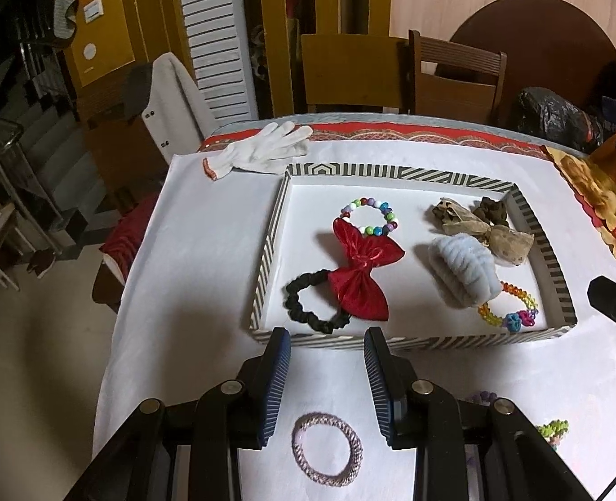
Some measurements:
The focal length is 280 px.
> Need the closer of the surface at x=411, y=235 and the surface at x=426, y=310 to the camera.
surface at x=426, y=310
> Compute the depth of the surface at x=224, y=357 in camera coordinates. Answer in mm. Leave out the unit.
235
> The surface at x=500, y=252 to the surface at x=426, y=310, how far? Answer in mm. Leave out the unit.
124
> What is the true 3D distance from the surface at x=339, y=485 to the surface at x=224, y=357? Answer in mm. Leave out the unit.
153
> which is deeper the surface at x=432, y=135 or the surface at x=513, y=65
surface at x=513, y=65
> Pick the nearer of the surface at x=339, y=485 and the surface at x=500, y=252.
surface at x=339, y=485
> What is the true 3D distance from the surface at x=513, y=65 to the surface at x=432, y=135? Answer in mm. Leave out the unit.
754
